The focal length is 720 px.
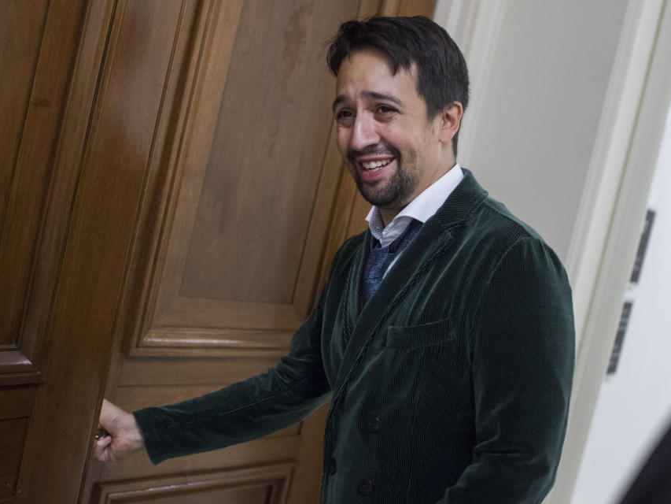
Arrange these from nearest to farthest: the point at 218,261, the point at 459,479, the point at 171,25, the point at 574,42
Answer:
the point at 459,479
the point at 171,25
the point at 218,261
the point at 574,42

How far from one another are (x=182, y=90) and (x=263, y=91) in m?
0.21

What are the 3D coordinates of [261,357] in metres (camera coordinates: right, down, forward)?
(-0.16, 0.23, 1.58)

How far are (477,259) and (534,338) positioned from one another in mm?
154

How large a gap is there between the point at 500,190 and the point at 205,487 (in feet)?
3.23

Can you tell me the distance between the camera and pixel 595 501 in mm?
2156

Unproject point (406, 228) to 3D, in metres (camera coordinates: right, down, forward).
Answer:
(0.12, -0.04, 1.23)

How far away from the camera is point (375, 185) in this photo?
1205 millimetres

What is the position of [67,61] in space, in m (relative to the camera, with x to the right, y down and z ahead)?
(-0.40, -0.28, 1.07)

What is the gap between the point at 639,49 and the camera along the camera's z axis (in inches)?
66.1

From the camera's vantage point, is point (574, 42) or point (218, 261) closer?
point (218, 261)

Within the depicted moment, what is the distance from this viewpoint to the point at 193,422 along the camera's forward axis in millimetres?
1322

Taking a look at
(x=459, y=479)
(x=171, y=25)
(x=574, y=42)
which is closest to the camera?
(x=459, y=479)

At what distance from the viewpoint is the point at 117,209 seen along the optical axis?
45.7 inches

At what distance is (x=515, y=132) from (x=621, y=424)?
3.32 feet

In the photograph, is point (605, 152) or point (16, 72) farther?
point (605, 152)

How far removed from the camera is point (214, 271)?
1.45 metres

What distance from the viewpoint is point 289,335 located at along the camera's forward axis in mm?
1617

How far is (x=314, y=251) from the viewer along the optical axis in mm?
1634

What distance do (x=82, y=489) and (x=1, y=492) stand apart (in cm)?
21

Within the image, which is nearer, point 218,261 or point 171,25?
point 171,25

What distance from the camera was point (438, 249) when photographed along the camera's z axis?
44.1 inches

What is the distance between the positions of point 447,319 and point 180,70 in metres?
0.64
